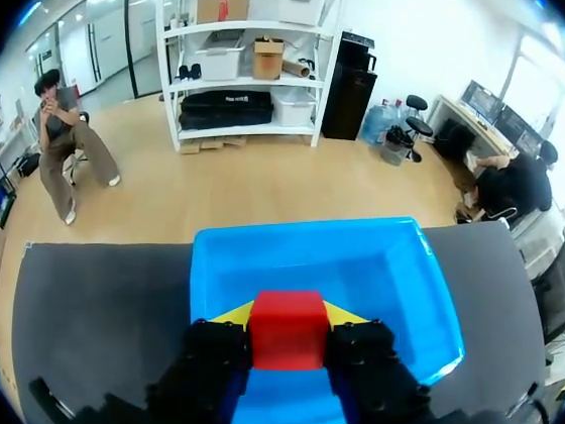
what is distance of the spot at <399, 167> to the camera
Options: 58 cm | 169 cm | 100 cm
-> 169 cm
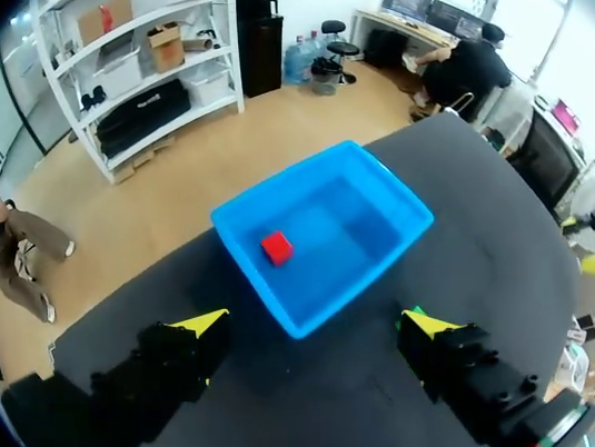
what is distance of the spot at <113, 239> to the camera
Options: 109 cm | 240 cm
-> 109 cm
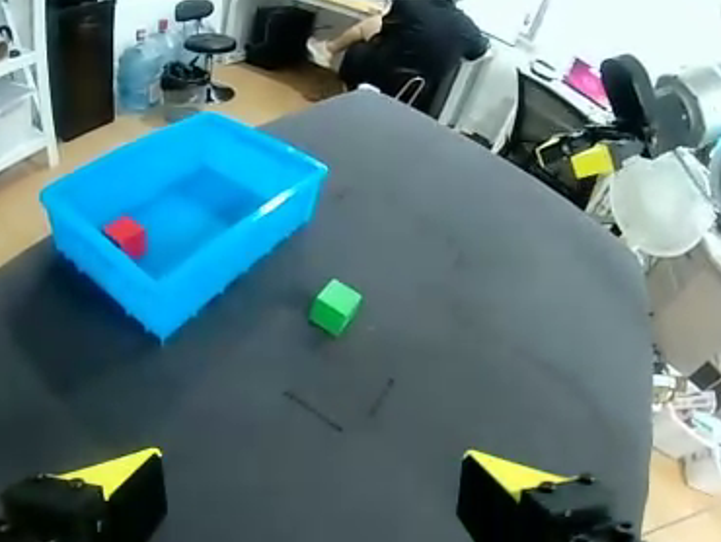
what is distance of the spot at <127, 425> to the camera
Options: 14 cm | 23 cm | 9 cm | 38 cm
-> 23 cm
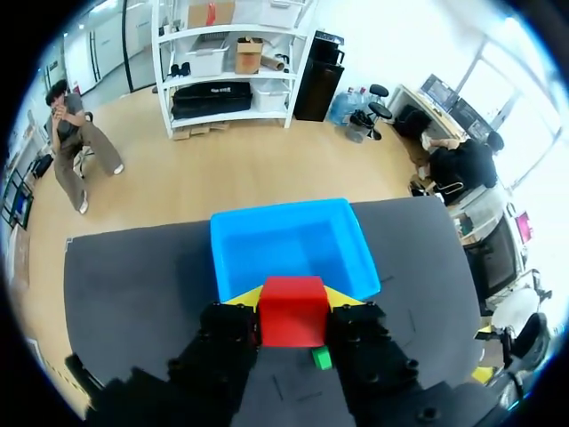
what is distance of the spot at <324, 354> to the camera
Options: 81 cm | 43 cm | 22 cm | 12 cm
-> 22 cm
